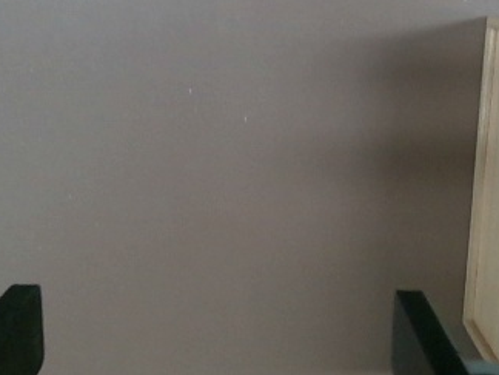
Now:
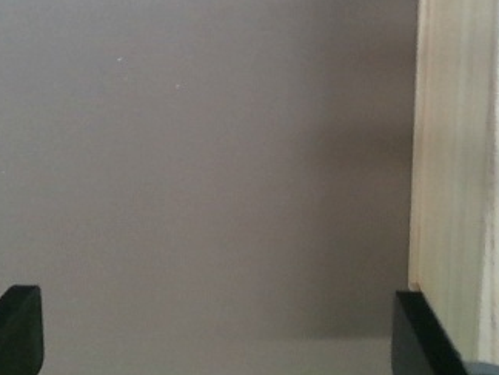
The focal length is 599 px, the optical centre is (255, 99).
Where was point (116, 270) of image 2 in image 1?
[174, 296]
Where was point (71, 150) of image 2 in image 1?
[137, 177]
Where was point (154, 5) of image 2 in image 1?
[227, 39]
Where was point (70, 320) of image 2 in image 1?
[125, 344]
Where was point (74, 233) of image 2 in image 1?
[135, 258]
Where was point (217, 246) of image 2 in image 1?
[275, 276]
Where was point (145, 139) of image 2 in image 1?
[210, 169]
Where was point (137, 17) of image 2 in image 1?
[210, 50]
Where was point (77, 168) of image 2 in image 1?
[142, 195]
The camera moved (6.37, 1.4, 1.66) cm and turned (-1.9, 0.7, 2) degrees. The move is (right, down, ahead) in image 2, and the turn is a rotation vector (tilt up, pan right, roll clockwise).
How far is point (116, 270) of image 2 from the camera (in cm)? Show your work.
In image 1: (174, 296)
Lens distortion: small
Without the rotation = (174, 296) rotated by (1.9, -0.7, -2) degrees = (174, 277)
Parallax in x = 174 - 116 = 58 px
Pixels from centre = 174 - 255 = -81 px
Depth = (focal length * move right - pixels from centre * move ahead) / parallax = (599 * 6.37 - (-81) * 1.66) / 58 = (3815.63 - (-134.46)) / 58 = 3950.09 / 58 = 68.1 cm
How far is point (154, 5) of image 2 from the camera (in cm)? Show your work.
In image 1: (227, 39)
Lens distortion: small
Without the rotation = (227, 39) rotated by (1.9, -0.7, -2) degrees = (217, 20)
Parallax in x = 217 - 154 = 63 px
Pixels from centre = 217 - 255 = -38 px
Depth = (focal length * move right - pixels from centre * move ahead) / parallax = (599 * 6.37 - (-38) * 1.66) / 63 = (3815.63 - (-63.08)) / 63 = 3878.71 / 63 = 61.6 cm
